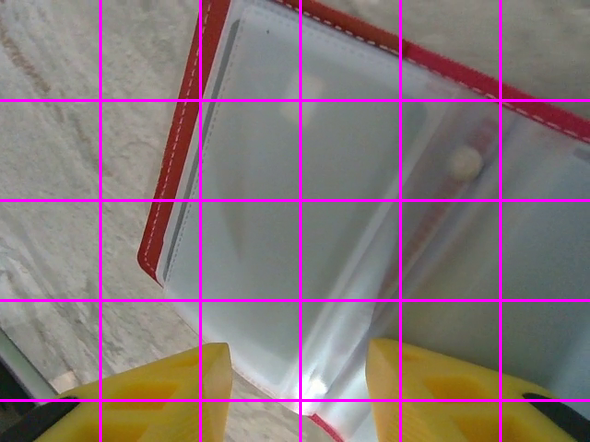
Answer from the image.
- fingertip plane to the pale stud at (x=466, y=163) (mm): 9
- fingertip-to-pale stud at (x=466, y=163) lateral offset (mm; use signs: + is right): 37
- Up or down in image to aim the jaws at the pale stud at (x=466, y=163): up
